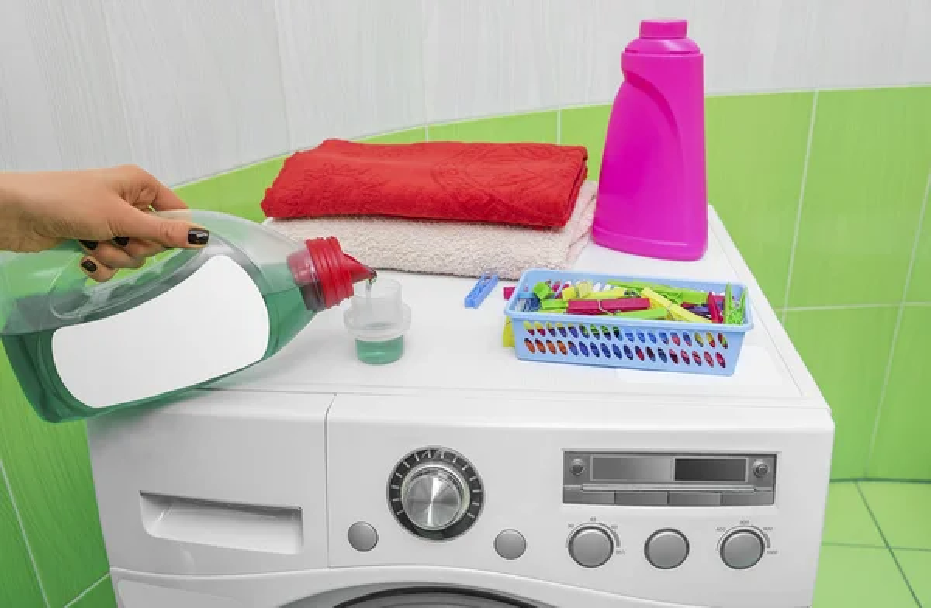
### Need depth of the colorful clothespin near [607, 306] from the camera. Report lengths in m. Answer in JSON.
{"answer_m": 1.061}

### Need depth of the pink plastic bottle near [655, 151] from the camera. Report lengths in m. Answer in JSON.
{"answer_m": 1.234}

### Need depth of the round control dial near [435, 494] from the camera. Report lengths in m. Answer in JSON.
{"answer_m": 0.995}

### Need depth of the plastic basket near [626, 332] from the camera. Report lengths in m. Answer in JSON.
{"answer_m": 1.040}

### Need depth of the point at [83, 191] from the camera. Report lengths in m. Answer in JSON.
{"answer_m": 1.007}

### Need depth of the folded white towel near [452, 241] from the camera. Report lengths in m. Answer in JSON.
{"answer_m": 1.232}

